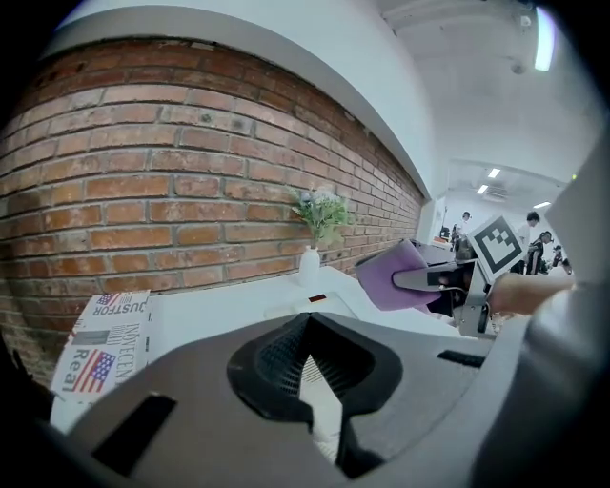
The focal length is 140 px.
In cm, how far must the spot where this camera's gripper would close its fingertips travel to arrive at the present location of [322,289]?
34.8

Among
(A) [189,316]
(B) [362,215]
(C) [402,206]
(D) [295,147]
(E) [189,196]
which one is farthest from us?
(C) [402,206]

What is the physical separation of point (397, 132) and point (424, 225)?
6.296ft

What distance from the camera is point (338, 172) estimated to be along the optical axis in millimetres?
567

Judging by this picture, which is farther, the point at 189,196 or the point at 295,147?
the point at 295,147

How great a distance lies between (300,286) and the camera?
1.462ft

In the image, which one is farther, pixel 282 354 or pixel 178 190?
pixel 178 190

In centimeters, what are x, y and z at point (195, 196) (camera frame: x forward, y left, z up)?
(28.9, 26.7, 11.1)

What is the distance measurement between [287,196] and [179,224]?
12.36 inches

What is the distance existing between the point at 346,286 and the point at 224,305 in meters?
0.375

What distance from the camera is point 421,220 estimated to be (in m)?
1.895

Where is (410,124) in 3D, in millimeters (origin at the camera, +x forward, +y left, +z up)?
(667, -687, 788)

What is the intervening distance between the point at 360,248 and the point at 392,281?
62.7 cm

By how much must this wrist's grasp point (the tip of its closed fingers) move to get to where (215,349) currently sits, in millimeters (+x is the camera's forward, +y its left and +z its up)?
(-54, 54, -1)

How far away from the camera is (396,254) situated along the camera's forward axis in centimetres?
21.7

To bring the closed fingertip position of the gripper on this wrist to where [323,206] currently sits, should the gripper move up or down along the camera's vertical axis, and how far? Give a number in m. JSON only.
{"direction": "up", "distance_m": 0.155}

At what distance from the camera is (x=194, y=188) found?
11.12 inches

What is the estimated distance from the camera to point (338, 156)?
0.544 m

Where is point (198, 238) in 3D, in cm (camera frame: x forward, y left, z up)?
(31.6, 27.4, 1.0)

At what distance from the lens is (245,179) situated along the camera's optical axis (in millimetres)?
355

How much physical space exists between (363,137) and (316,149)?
1.165 feet

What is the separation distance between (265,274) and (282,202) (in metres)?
0.241

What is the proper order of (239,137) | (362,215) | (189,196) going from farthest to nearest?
(362,215), (239,137), (189,196)

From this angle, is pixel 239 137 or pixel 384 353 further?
pixel 239 137

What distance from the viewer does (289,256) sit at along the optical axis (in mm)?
511

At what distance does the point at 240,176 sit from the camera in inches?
13.57

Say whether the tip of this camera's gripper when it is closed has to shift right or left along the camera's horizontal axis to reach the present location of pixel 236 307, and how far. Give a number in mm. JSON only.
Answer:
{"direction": "left", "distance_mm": 176}
